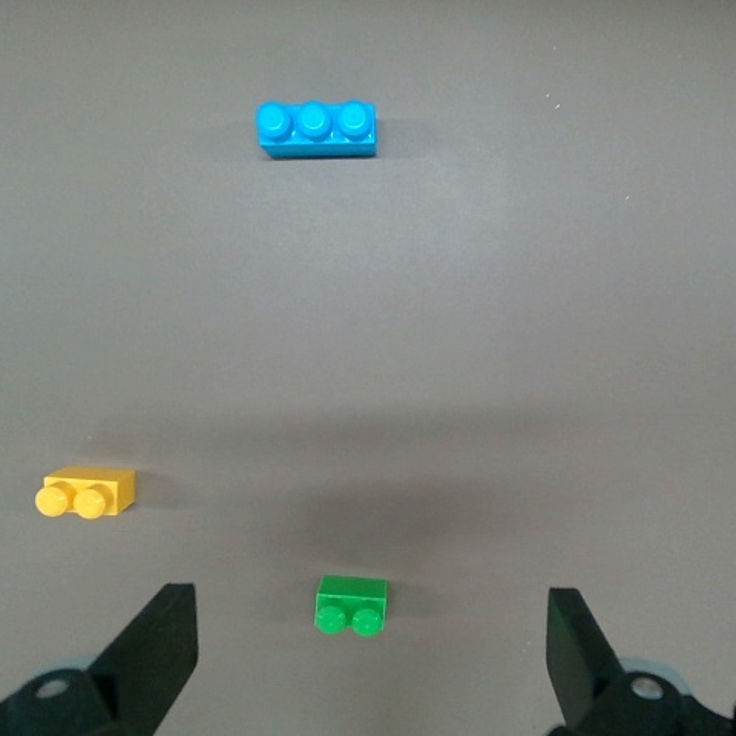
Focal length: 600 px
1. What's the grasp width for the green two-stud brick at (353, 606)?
6.4 cm
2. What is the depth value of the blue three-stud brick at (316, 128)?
46.1 cm
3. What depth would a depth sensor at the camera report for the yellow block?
49.4 cm
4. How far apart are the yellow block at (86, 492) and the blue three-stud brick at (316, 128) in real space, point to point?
35.4 cm
